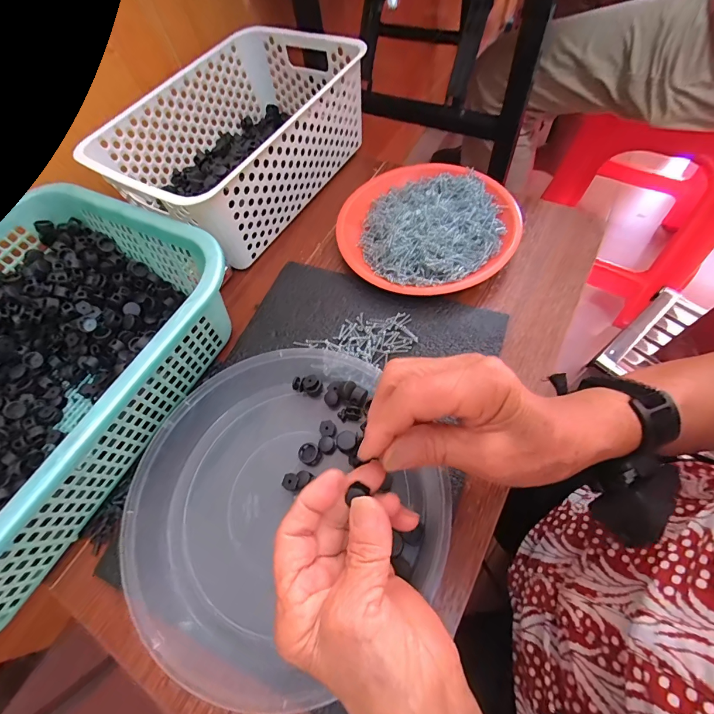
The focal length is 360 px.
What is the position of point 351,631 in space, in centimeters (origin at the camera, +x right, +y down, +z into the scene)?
(-0.2, 12.1, 15.8)

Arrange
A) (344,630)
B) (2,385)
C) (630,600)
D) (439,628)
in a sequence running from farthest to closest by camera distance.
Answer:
(2,385) > (630,600) > (439,628) > (344,630)

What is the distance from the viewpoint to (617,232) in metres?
1.090

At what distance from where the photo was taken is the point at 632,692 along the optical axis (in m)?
0.200

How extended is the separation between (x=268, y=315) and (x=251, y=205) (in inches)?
4.70

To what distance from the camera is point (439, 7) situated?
110.9cm

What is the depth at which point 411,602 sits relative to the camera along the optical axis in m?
0.194

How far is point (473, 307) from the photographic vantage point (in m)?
0.360

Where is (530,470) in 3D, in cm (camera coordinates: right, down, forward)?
(8.7, 5.7, 18.0)

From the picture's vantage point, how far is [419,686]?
15.4 cm

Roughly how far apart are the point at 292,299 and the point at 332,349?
0.077 meters

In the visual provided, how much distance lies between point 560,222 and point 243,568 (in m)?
0.468

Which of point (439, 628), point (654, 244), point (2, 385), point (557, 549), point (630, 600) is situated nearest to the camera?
point (439, 628)

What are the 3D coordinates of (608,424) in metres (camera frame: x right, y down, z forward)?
(0.141, 0.038, 0.202)

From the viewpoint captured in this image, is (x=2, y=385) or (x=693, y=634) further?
(x=2, y=385)

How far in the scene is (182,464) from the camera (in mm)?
295

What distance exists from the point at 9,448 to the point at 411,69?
4.259 feet

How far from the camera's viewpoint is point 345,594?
171 millimetres

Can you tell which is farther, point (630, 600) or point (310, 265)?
point (310, 265)

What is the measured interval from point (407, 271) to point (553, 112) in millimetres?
527

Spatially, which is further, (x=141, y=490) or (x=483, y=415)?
(x=141, y=490)

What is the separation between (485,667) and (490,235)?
43.8 centimetres

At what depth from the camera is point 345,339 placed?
0.354 metres
